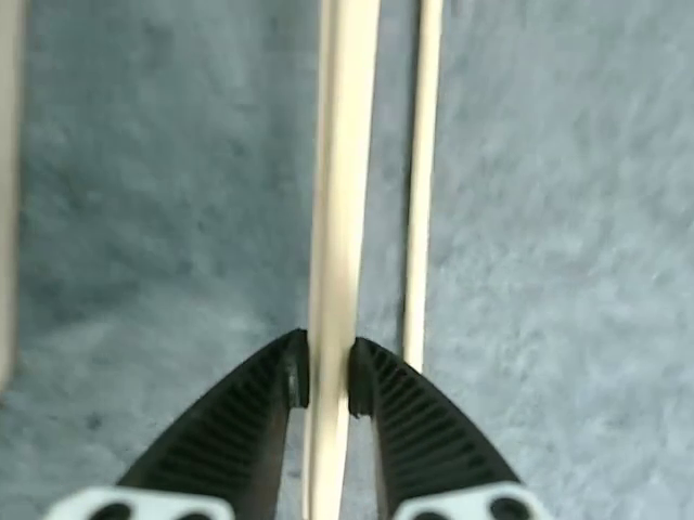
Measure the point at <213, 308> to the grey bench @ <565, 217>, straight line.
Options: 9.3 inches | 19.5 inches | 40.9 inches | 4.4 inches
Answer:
4.4 inches
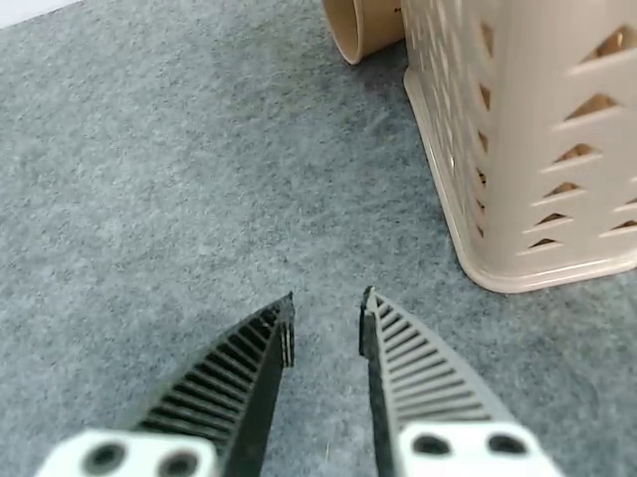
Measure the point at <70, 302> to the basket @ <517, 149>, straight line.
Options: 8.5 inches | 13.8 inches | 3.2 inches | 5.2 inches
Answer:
8.5 inches
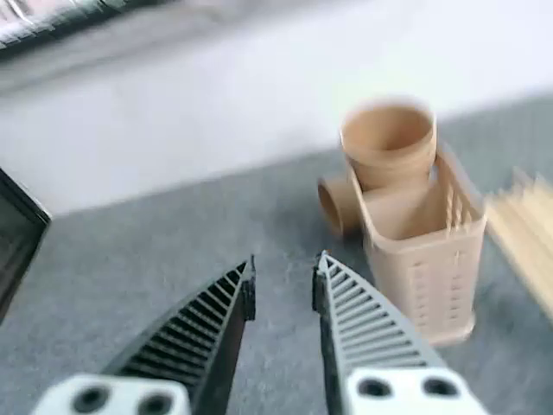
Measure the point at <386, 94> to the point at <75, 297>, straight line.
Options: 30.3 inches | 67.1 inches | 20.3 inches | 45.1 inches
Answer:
20.3 inches
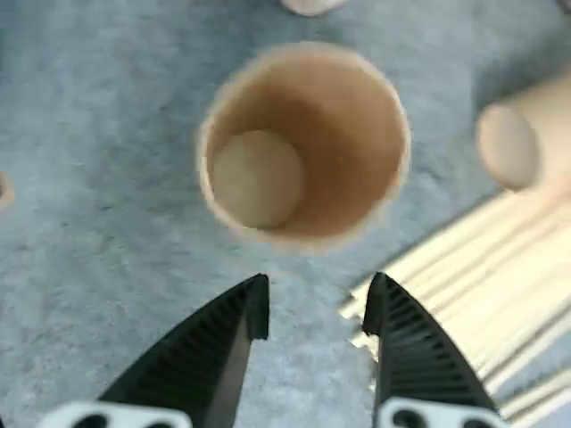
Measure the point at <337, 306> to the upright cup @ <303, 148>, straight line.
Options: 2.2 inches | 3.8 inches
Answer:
3.8 inches
